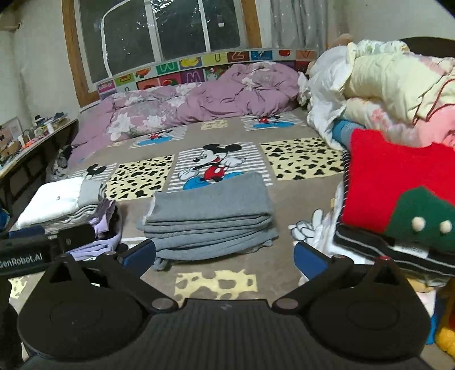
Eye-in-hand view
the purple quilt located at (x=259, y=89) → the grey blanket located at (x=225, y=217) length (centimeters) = 99.7
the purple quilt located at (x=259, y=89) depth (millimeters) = 1098
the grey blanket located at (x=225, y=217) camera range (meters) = 0.351
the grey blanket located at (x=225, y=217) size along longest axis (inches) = 9.0
